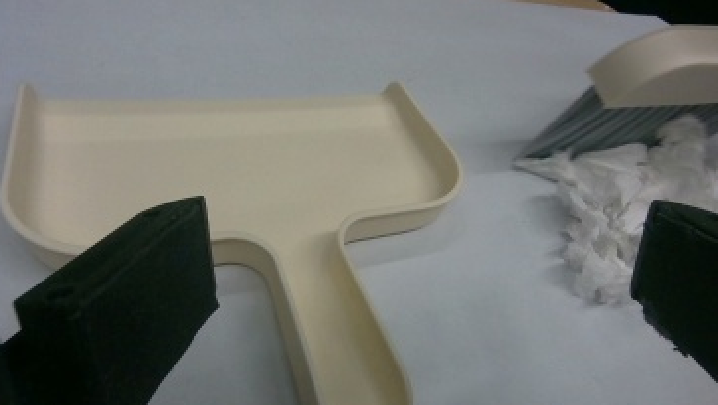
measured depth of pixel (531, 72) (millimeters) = 340
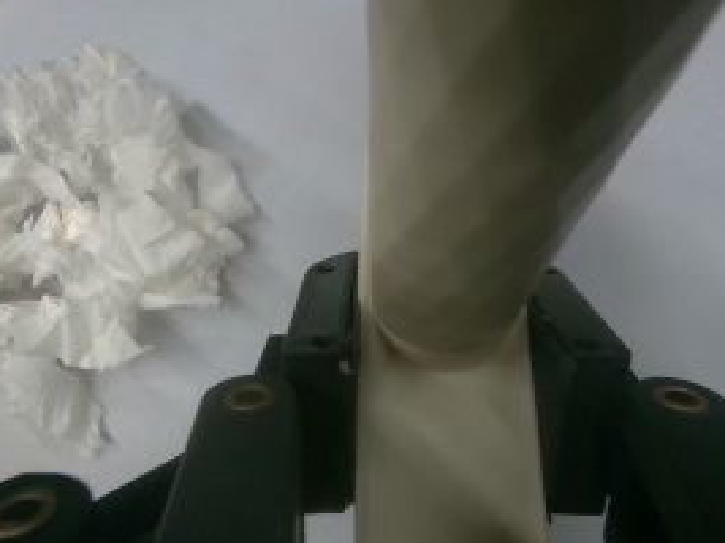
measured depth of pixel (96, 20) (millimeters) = 256
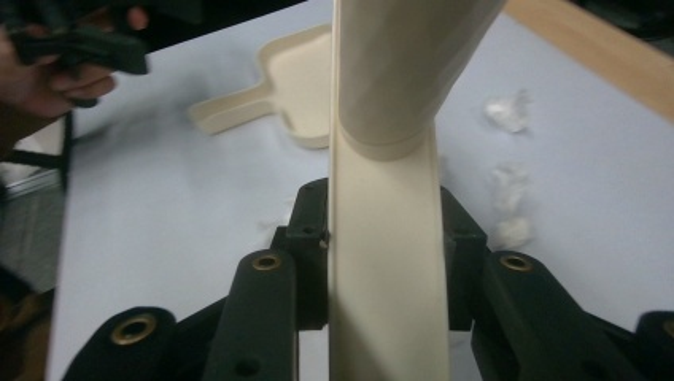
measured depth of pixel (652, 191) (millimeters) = 246
